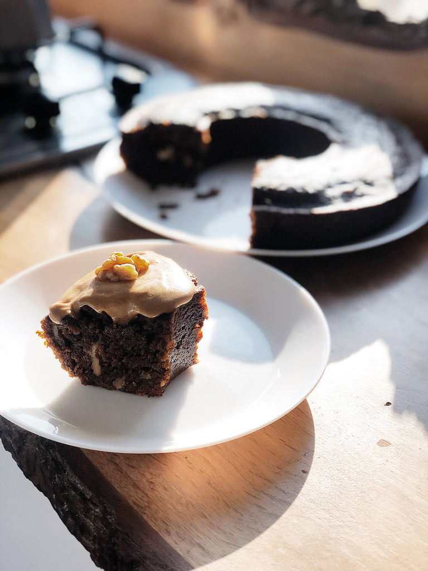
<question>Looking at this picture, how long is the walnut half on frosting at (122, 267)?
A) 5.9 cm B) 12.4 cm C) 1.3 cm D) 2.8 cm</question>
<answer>D) 2.8 cm</answer>
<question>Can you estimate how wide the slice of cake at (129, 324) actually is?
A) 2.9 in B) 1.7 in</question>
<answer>A) 2.9 in</answer>
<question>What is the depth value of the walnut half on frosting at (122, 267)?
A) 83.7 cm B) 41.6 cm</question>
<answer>B) 41.6 cm</answer>
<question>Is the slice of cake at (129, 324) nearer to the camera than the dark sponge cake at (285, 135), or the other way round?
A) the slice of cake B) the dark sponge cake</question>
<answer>A) the slice of cake</answer>
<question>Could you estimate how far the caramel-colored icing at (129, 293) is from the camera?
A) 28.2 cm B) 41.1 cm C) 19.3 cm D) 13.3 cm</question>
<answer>B) 41.1 cm</answer>
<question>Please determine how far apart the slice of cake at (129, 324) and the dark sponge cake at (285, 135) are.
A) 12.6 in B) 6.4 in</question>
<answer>A) 12.6 in</answer>
